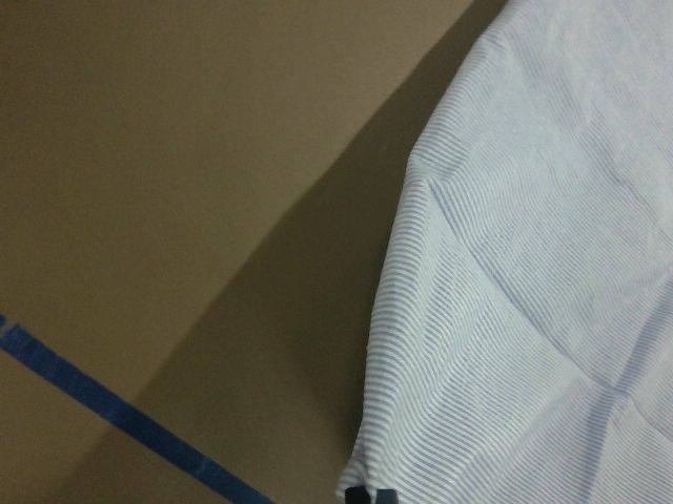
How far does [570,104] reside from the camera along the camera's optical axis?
0.29m

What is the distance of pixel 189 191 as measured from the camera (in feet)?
0.67

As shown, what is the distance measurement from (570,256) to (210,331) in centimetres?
21.1

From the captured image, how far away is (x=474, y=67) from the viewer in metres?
0.26

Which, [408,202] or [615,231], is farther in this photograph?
[615,231]

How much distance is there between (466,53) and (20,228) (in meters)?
0.22

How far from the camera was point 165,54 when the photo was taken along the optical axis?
19.8 cm

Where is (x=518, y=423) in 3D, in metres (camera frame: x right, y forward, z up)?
(0.097, 0.261, -0.090)

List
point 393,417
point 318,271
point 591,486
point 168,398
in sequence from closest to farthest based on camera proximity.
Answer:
point 393,417 < point 168,398 < point 318,271 < point 591,486

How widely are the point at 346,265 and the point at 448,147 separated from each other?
0.08m

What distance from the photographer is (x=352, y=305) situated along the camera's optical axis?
0.24m

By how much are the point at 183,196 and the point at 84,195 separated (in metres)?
0.04

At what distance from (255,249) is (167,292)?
41mm

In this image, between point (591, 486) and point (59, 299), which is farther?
point (591, 486)

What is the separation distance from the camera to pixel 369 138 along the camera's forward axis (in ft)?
0.78

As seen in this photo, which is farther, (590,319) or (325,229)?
(590,319)

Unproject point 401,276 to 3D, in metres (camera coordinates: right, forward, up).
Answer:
(0.028, 0.215, -0.010)

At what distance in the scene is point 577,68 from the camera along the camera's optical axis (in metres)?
0.29

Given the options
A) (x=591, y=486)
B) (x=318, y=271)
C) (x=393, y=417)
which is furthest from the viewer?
(x=591, y=486)

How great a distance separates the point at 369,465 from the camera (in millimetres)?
160

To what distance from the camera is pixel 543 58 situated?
279 mm

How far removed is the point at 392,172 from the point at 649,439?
0.25 meters

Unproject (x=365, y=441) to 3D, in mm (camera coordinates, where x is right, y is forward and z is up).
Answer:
(10, 166, -64)
